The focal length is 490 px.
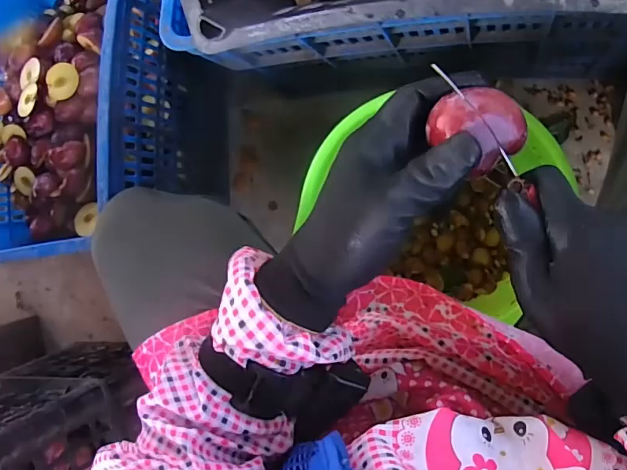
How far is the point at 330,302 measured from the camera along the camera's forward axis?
0.965 feet

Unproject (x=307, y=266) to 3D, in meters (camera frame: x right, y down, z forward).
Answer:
(-0.003, 0.018, 0.273)

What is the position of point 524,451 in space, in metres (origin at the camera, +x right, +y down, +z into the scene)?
(0.123, 0.125, 0.244)

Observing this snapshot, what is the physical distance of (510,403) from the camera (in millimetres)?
304

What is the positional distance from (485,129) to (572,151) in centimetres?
48.3

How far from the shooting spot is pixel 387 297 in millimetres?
437

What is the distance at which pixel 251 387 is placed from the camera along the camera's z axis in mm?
291

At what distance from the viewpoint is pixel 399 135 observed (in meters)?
0.261

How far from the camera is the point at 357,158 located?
0.255m

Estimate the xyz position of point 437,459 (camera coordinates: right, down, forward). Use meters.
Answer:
(0.069, 0.126, 0.246)

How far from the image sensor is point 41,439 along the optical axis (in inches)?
17.65

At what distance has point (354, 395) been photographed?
312 mm

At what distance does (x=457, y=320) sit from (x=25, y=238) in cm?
72.2

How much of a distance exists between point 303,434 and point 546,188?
23.0 centimetres

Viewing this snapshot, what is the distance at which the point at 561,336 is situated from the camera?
0.234 metres
